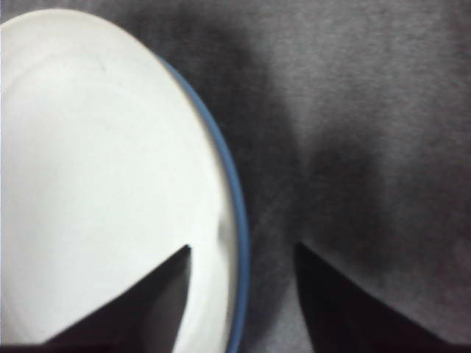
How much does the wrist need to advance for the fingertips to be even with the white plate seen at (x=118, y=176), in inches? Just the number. 1.8
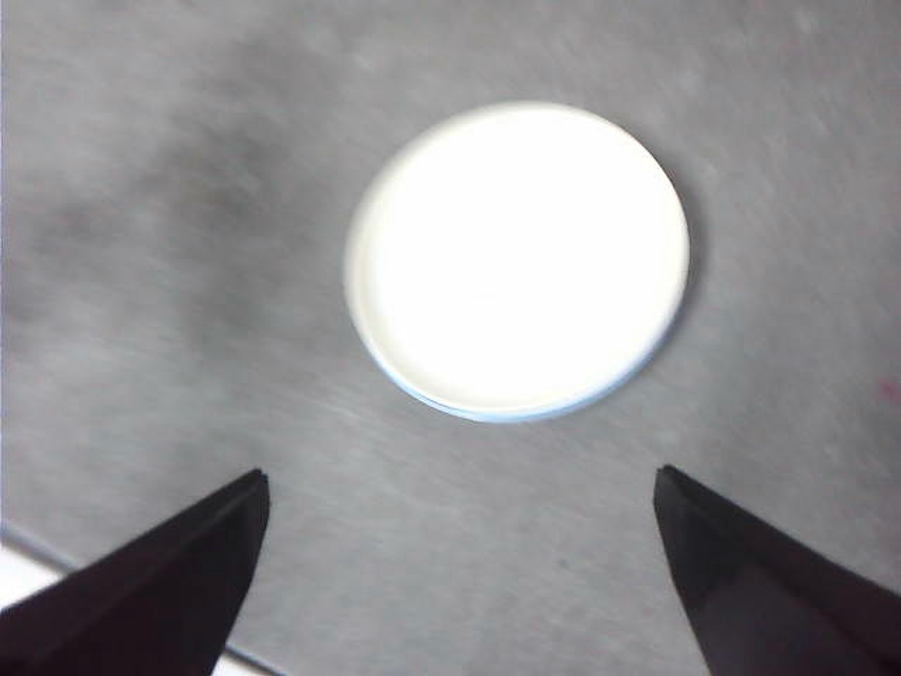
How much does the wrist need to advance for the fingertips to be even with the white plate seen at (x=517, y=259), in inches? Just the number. 11.6
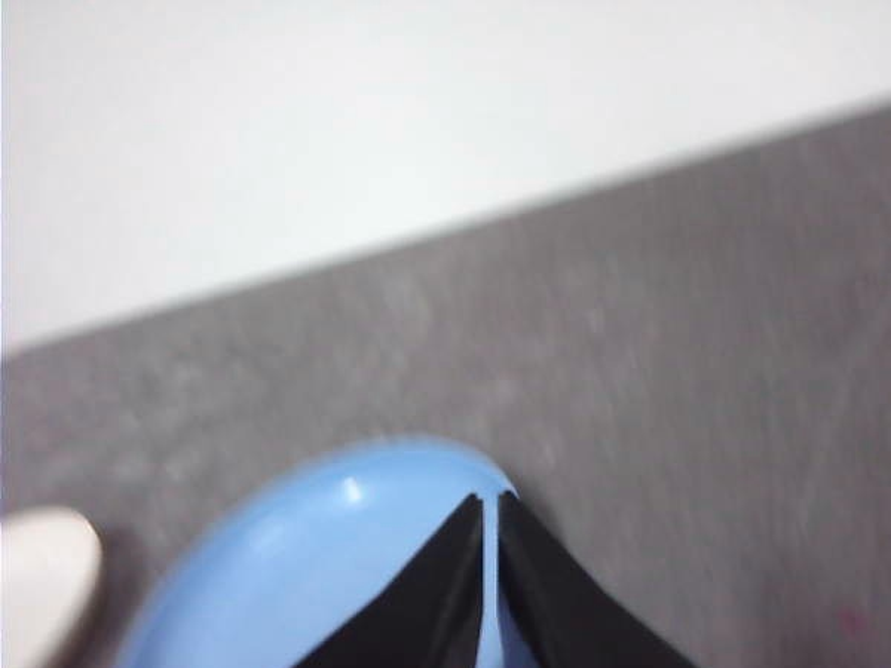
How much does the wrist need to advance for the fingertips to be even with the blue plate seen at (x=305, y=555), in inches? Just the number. 7.5
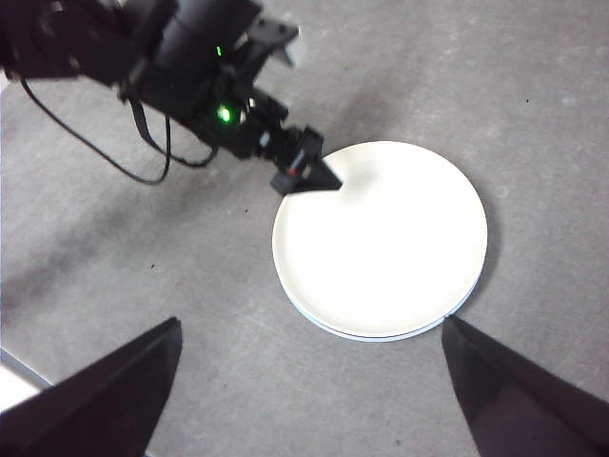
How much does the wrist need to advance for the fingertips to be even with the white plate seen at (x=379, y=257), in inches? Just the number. 10.9
